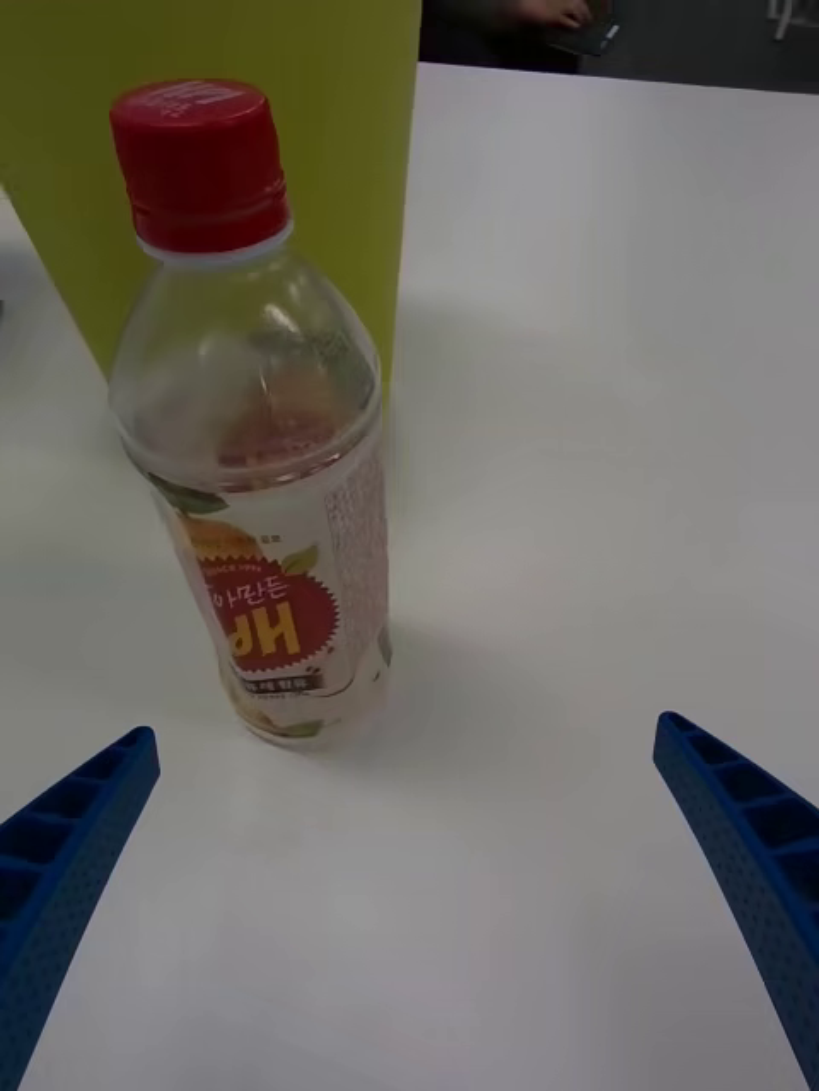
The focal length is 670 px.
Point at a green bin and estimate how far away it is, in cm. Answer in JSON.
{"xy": [342, 120], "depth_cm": 24.6}
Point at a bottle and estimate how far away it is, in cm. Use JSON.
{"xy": [265, 427], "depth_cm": 14.8}
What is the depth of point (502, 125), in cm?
65.3
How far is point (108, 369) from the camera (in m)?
0.324
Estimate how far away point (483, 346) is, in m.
0.420
